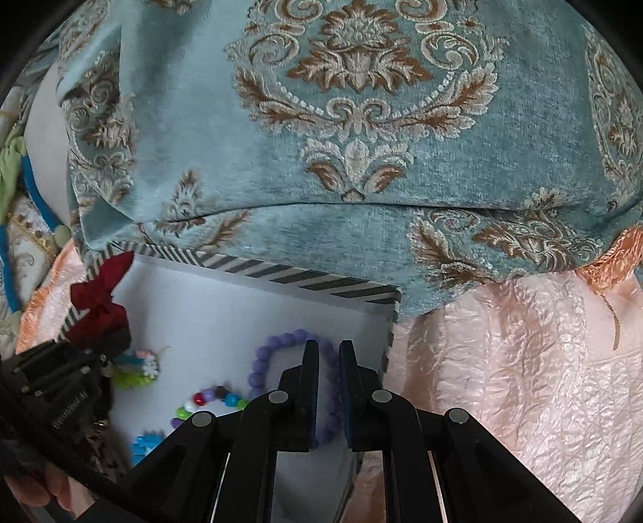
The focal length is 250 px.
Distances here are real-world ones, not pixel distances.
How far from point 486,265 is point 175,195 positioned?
0.292 meters

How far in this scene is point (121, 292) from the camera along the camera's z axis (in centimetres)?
21.5

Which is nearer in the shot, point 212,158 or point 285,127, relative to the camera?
point 285,127

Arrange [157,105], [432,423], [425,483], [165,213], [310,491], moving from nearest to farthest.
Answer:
[425,483] < [432,423] < [310,491] < [157,105] < [165,213]

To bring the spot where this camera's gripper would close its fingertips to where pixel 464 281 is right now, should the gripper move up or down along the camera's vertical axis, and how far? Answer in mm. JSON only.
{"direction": "up", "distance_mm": 39}

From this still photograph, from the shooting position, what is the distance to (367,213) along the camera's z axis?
19.2 centimetres

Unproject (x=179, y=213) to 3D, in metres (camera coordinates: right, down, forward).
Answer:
(-0.156, -0.078, 0.226)

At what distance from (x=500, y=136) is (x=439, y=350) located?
16.1 centimetres

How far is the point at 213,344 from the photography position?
164 millimetres

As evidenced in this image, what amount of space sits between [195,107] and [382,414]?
0.259 m

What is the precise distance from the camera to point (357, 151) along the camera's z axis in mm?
163

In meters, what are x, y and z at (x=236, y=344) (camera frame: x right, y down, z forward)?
(-0.061, 0.041, 0.162)

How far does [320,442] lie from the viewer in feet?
0.394

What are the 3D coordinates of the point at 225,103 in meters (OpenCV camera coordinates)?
(-0.083, -0.153, 0.155)

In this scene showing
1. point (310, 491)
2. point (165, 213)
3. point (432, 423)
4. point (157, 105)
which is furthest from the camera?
point (165, 213)

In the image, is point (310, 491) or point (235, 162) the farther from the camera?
point (235, 162)

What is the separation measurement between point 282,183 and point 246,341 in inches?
4.91

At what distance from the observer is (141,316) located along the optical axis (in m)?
0.191

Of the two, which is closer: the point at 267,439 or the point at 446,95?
the point at 267,439

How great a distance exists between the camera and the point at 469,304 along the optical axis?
0.136m

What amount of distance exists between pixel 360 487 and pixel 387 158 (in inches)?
8.52

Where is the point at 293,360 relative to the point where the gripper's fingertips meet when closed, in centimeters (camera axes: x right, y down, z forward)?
(-2.0, 1.0, 2.1)

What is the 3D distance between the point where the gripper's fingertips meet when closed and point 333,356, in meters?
0.019

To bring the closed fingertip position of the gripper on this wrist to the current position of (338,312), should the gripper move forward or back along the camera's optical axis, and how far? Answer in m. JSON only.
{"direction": "forward", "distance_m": 0.032}

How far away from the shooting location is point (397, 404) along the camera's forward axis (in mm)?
69

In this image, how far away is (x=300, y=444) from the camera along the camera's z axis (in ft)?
0.200

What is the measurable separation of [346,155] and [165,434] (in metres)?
0.247
